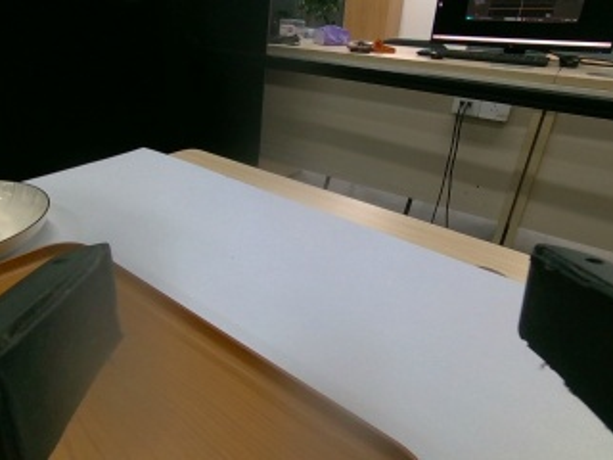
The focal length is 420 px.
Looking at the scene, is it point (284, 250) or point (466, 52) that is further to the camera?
point (466, 52)

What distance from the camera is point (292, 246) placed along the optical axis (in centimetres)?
42.9

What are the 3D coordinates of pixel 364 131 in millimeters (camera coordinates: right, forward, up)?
(216, 1580, 371)

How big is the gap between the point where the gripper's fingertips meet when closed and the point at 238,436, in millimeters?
168

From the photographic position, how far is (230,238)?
17.07 inches

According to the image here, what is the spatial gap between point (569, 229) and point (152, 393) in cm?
145.1

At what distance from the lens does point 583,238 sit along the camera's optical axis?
1354 millimetres

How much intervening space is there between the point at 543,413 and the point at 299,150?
1.576m

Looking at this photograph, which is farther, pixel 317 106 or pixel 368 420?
pixel 317 106

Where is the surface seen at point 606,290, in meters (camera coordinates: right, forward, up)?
(0.049, 0.070, -0.010)

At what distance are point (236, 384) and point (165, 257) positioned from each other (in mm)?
173

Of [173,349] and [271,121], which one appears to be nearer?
[173,349]

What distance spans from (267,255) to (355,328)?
124 mm

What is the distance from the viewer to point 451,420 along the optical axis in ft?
0.849

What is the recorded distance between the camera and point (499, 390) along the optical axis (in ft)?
0.929

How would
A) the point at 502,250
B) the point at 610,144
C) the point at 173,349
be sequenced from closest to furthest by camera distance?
1. the point at 173,349
2. the point at 502,250
3. the point at 610,144

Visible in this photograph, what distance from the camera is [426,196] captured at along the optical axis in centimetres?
155.4

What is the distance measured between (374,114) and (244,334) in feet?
4.439

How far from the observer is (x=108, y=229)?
0.435 m

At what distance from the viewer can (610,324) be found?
0.069 m

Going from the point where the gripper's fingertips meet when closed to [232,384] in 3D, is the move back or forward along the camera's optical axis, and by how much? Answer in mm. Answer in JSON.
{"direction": "forward", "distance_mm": 152}

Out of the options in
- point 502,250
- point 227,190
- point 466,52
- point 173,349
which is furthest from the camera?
point 466,52

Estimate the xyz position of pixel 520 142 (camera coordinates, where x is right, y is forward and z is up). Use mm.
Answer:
(665, 1339, 273)

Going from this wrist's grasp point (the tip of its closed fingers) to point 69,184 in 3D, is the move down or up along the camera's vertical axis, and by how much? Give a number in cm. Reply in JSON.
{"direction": "up", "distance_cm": 6.6}

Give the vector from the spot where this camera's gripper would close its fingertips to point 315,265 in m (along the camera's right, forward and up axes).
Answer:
(0.006, 0.288, -0.027)

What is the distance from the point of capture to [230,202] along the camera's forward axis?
51.2 centimetres
